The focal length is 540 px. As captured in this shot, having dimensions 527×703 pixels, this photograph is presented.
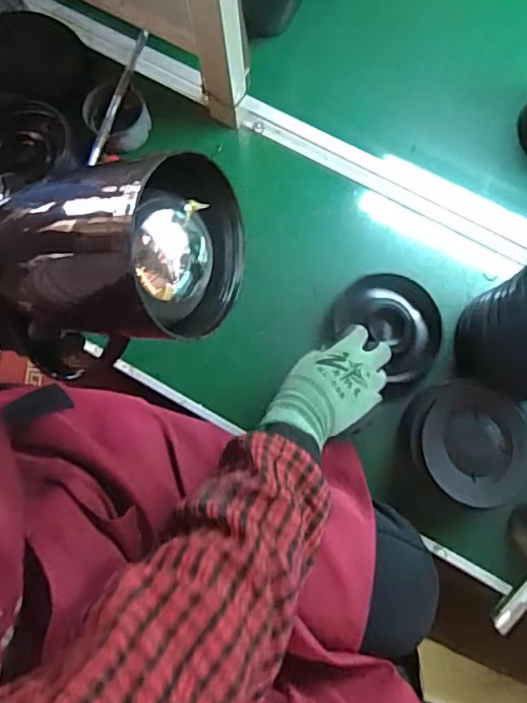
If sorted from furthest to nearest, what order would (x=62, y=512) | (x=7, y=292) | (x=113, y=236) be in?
(x=62, y=512), (x=7, y=292), (x=113, y=236)

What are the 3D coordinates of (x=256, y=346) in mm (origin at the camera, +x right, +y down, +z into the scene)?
(-5, -16, 641)

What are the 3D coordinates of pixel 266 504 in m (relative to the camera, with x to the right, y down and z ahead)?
(0.005, 0.098, 0.415)

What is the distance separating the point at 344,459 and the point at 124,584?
0.940 feet

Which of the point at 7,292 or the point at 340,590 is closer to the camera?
the point at 7,292

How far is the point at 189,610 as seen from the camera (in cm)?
35.3

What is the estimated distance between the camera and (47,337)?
1.472ft

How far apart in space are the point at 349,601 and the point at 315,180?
0.443 meters

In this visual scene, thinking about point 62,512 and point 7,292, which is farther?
point 62,512

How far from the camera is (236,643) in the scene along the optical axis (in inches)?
13.64

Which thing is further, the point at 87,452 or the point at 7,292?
the point at 87,452

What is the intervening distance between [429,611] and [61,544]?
0.321 meters

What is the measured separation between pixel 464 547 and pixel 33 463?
0.423 m

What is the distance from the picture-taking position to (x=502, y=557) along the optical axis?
589mm

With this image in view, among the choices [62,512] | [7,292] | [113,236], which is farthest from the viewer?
[62,512]

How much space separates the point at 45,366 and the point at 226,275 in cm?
16.1

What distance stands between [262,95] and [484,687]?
72.0 cm

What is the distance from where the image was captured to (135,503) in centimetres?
50.7

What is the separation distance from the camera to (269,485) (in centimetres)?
41.5

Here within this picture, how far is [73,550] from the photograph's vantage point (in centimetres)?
48.0

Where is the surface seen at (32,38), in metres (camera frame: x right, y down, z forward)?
(-0.290, -0.399, 0.630)

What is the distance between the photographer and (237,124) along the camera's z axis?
26.13 inches

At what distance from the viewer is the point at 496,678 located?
0.654 m
